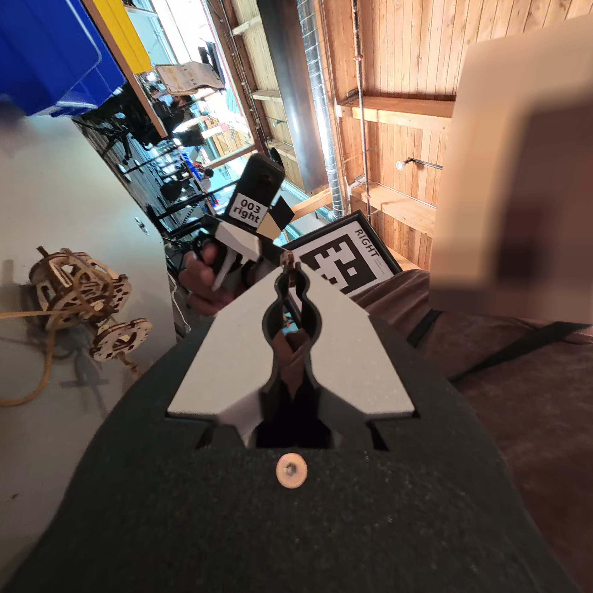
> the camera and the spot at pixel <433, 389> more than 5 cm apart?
yes
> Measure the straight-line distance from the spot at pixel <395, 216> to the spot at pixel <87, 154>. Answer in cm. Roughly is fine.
399 cm
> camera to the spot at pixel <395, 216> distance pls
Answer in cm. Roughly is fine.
380 cm
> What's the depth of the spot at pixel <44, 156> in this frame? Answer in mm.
251 mm
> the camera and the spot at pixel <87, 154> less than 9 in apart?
no
